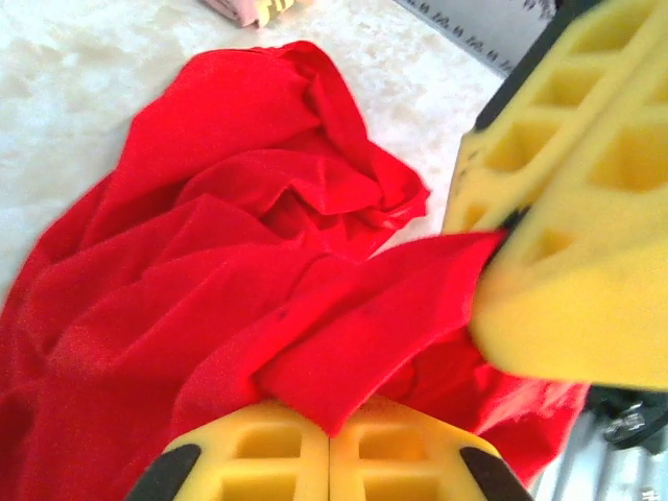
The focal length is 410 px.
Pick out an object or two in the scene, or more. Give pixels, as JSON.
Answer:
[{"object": "red cloth", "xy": [208, 261]}]

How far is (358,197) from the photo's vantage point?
29.9 cm

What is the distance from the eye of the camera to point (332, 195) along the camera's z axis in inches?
11.44

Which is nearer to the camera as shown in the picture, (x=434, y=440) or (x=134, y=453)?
(x=434, y=440)

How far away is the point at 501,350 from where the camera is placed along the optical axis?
2.40 inches

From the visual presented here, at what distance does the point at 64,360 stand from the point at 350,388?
6.44 inches

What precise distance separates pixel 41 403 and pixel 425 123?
15.40 inches

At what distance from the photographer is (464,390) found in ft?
0.237

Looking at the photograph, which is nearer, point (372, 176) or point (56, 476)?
point (56, 476)

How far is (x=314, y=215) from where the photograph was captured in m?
0.285

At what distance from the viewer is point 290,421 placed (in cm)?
7.2

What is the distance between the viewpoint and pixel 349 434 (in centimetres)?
6.8

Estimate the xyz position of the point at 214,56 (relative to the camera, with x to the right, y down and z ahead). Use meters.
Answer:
(-0.092, -0.161, 0.333)

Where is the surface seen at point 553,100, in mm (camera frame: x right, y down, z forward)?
(41, -28, 73)

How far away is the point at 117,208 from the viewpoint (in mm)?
252

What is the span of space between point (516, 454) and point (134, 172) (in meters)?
0.255

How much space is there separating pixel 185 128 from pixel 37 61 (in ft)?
0.515
